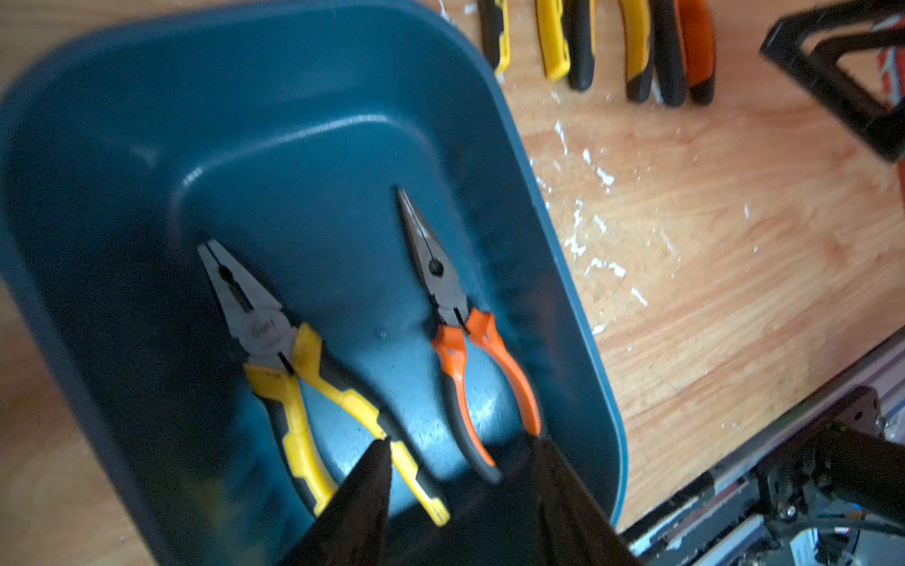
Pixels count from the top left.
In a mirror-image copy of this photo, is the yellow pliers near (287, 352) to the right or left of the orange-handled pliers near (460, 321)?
right
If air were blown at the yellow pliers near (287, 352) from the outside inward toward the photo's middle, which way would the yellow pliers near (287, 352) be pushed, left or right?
right
